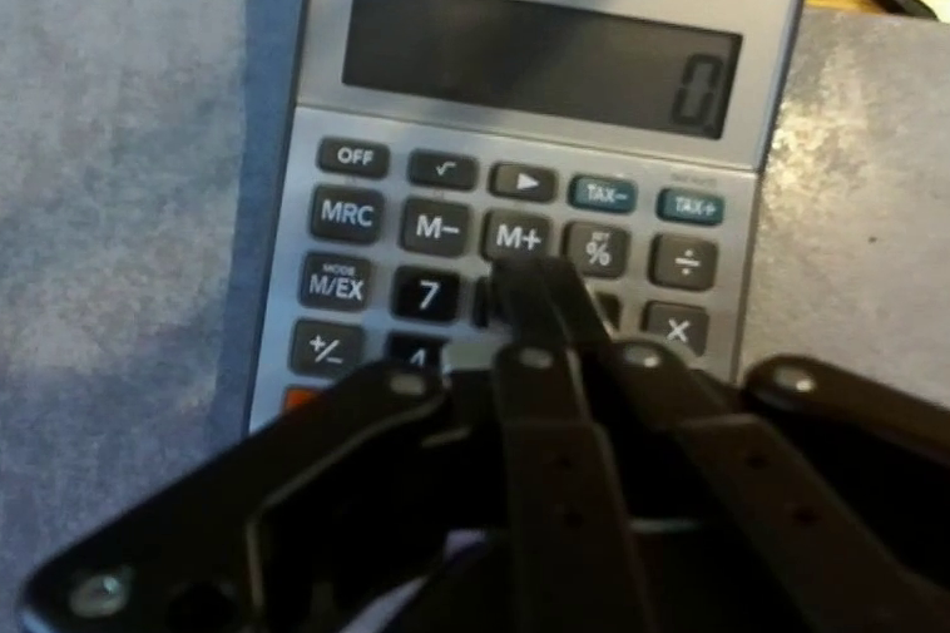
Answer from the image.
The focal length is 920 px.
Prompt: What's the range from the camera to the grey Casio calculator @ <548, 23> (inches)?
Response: Approx. 7.5 inches

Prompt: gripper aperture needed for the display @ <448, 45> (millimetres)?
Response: Approx. 22 millimetres

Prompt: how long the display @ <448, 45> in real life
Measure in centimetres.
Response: Approx. 8.1 centimetres

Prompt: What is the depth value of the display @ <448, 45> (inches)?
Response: Approx. 7.5 inches

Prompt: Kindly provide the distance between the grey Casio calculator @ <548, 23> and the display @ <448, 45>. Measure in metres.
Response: Approx. 0.021 metres

